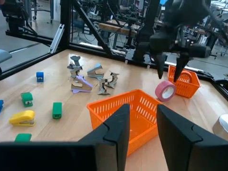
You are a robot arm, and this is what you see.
What is the depth gap between the gripper fingertips and the roll at 165,90, along the approach direction only?
Answer:
Approx. 33.6cm.
How much left-right adjustment before the fingers are lined up with the roll at 165,90?
Answer:
About 9.6cm to the right, I think.
